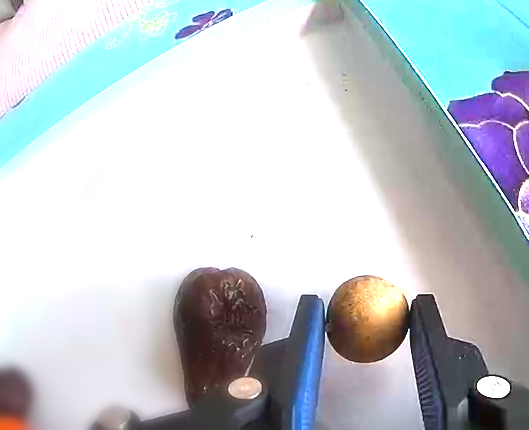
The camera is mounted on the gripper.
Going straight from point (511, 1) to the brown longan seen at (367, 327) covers 0.20 meters.
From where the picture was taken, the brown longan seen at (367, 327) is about 0.11 meters away.
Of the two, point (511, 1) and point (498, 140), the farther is point (511, 1).
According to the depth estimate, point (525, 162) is 0.14 meters from the camera.
